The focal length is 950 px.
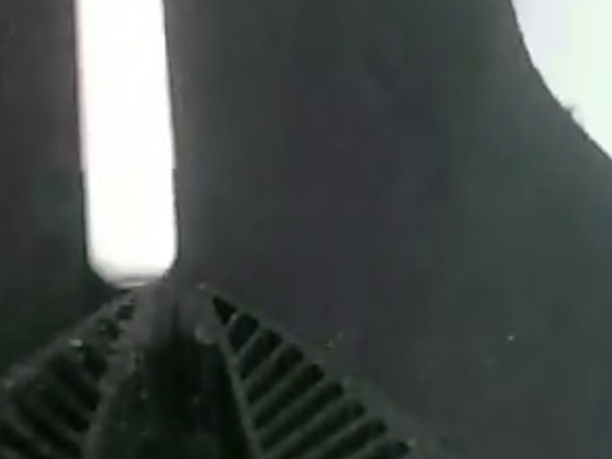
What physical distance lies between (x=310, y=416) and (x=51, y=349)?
0.031m

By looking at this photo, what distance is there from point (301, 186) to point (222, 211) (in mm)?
18

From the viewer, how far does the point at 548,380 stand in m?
0.181

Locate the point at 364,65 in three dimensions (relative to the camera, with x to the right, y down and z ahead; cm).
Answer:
(1.0, -2.9, 16.9)

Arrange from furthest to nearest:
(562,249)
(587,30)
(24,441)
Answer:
(587,30)
(562,249)
(24,441)

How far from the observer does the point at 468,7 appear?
198mm

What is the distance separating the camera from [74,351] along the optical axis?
11.2 cm

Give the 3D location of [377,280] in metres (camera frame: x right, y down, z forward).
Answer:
(0.012, 0.008, 0.156)

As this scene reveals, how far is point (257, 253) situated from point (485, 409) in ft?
0.176

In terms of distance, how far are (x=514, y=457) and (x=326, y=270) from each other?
5.0 cm

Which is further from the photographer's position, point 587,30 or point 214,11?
point 587,30

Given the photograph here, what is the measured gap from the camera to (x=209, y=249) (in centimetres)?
13.2

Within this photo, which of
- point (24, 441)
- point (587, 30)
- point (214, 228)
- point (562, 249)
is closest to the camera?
point (24, 441)

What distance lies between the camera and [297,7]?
0.529 ft

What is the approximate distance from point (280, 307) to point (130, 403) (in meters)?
0.035

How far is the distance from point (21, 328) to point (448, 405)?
0.077 m

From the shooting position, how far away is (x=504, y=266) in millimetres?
182

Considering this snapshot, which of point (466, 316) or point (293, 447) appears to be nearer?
point (293, 447)

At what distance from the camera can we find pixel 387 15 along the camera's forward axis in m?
0.178

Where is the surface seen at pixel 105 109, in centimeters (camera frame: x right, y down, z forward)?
(-2.7, -1.6, 12.6)

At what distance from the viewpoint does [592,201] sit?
0.211 meters

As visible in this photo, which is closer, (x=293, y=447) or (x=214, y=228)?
(x=293, y=447)

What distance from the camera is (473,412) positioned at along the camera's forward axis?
0.164m
